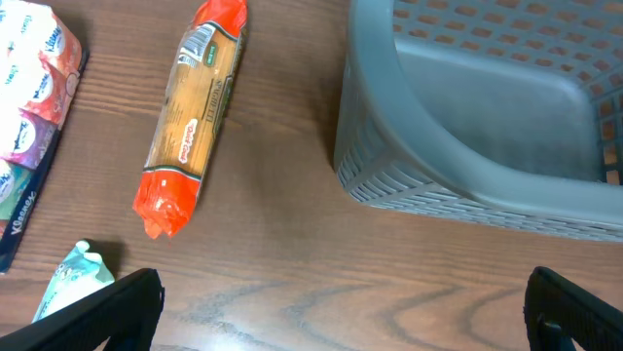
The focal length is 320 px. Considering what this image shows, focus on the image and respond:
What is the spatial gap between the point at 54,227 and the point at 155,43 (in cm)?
24.9

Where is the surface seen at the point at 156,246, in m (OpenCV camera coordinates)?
(-0.175, 0.078, 0.348)

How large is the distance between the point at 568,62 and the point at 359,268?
1.307 ft

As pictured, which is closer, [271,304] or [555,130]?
[271,304]

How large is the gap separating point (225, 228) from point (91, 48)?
0.928 feet

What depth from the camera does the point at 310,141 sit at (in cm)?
40.5

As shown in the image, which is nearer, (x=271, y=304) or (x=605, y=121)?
(x=271, y=304)

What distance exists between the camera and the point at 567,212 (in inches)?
4.90

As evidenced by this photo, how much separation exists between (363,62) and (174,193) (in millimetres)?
246

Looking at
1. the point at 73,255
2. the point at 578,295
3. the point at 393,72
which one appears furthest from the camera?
the point at 73,255

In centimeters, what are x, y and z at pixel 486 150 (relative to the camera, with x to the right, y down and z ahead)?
(21.9, -3.2, 40.0)

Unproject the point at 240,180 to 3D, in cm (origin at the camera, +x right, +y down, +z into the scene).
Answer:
(-8.7, 0.6, 38.0)

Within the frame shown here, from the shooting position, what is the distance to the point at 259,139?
39.5 centimetres

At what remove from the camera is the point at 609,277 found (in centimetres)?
42.5

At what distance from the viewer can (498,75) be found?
0.43 m

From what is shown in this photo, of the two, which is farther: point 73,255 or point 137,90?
point 137,90

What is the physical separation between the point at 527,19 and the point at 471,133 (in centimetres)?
14.2

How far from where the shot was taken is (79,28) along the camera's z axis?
0.39 meters

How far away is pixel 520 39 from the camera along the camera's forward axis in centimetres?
39.6

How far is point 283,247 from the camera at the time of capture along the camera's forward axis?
14.55 inches

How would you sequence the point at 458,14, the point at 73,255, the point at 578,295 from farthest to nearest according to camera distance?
the point at 458,14 → the point at 73,255 → the point at 578,295

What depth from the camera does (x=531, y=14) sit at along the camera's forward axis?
35.9 centimetres

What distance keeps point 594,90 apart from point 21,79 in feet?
2.20
